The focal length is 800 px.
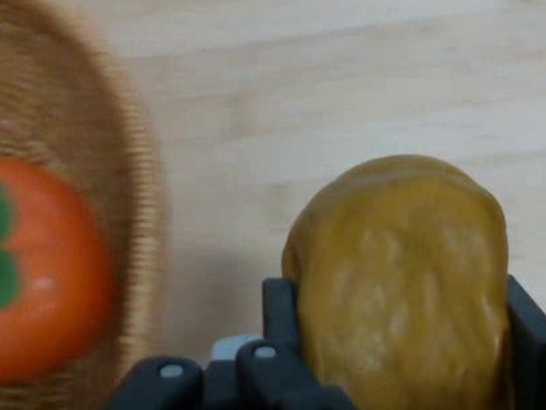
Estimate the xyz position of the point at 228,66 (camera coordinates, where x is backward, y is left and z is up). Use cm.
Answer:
(-37.9, 2.1, 6.5)

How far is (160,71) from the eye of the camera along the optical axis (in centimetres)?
38.0

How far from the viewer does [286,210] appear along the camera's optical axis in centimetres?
34.8

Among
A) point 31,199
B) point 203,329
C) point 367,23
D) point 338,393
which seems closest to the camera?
point 338,393

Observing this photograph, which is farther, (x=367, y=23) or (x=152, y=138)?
(x=367, y=23)

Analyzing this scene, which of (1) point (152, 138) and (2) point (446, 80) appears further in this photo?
(2) point (446, 80)

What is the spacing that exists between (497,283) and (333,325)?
0.036 meters

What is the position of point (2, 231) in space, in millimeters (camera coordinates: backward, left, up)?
(-283, 95, -9)

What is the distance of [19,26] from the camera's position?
0.351 metres

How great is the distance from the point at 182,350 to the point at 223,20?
161 millimetres

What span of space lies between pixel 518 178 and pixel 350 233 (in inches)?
7.45

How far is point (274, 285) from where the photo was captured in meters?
0.180

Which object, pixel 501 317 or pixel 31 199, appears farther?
pixel 31 199

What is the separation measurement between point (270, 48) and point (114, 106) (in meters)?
0.106

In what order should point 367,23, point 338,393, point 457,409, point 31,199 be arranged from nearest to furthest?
point 338,393 < point 457,409 < point 31,199 < point 367,23

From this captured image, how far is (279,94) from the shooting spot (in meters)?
0.371

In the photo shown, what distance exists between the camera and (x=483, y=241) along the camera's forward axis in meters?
0.170

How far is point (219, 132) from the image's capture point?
0.365m

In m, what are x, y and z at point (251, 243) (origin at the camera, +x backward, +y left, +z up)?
(-0.343, 0.009, -0.017)

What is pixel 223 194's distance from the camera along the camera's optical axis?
353 millimetres

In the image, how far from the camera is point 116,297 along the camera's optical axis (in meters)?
0.311

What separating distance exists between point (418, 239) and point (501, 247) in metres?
0.019

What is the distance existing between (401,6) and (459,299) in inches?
9.88
